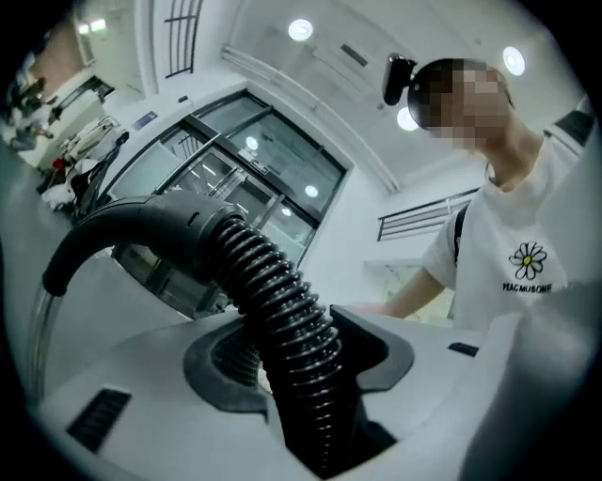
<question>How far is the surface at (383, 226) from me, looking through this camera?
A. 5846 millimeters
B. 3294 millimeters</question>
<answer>B. 3294 millimeters</answer>
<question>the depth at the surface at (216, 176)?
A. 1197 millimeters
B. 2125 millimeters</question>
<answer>B. 2125 millimeters</answer>
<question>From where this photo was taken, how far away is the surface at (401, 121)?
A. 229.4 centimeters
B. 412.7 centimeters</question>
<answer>A. 229.4 centimeters</answer>
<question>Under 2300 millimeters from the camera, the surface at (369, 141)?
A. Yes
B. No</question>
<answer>B. No</answer>
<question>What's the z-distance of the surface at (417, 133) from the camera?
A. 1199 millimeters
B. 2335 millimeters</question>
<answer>B. 2335 millimeters</answer>
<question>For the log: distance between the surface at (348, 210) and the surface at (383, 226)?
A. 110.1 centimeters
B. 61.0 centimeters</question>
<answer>A. 110.1 centimeters</answer>
